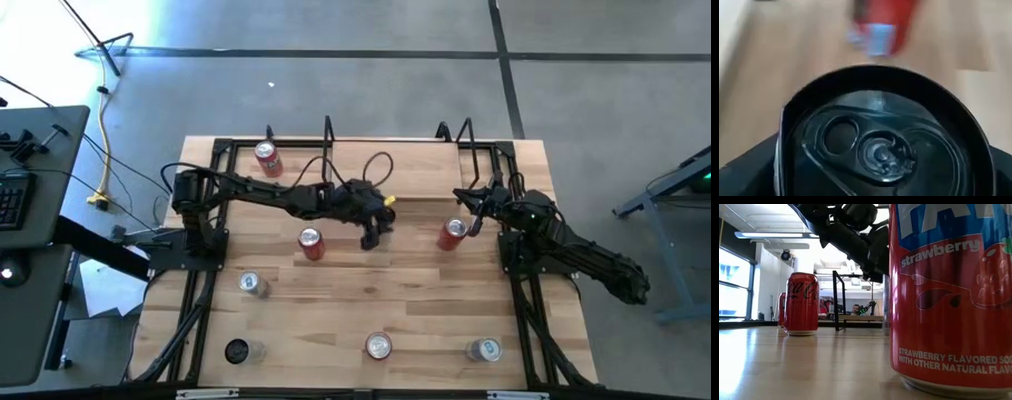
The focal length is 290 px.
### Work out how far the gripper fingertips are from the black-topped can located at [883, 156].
0.032 m

